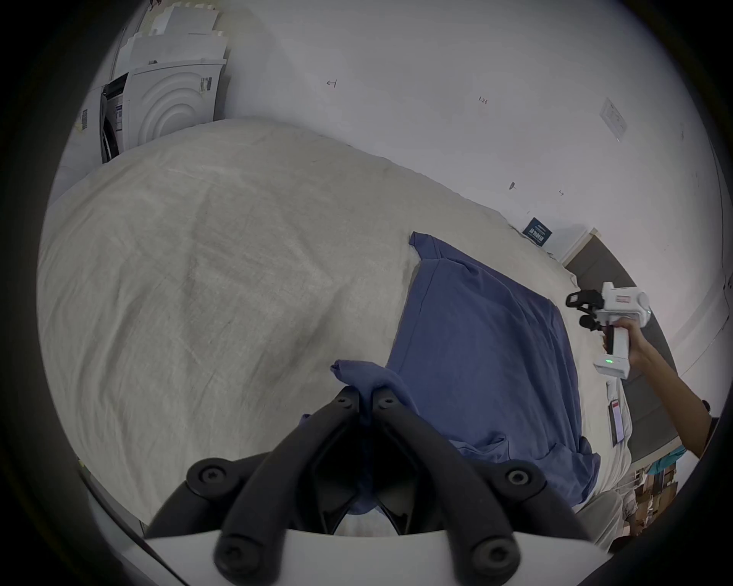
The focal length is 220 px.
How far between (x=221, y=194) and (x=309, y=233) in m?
0.191

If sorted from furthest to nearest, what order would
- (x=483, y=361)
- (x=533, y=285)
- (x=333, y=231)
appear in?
(x=533, y=285)
(x=333, y=231)
(x=483, y=361)

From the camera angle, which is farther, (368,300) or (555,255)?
(555,255)

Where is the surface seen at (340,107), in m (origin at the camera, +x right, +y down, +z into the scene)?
(-0.123, -0.857, 0.747)

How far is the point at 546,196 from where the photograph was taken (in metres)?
0.804

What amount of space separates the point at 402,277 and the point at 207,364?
0.272 meters

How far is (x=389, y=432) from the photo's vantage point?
0.238 feet

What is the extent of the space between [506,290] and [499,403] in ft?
0.760

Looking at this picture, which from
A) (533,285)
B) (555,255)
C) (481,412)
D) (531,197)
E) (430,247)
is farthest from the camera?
(555,255)

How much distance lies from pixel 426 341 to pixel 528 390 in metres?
0.209

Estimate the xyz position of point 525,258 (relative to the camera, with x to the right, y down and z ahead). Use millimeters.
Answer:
(574, -129, 643)

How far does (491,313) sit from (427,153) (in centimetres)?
84.8

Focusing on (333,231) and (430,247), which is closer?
(333,231)

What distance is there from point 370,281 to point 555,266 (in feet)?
3.565

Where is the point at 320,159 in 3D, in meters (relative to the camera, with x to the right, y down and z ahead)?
(-0.134, -0.385, 0.535)

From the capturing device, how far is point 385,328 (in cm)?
25.6

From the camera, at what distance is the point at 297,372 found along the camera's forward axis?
0.190 metres

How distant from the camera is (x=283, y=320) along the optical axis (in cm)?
21.7

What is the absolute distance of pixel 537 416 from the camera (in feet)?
0.782

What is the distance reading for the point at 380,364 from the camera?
0.738 feet

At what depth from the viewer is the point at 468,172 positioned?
33.68 inches

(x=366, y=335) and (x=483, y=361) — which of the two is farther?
(x=483, y=361)

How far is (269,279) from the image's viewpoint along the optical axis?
240 mm
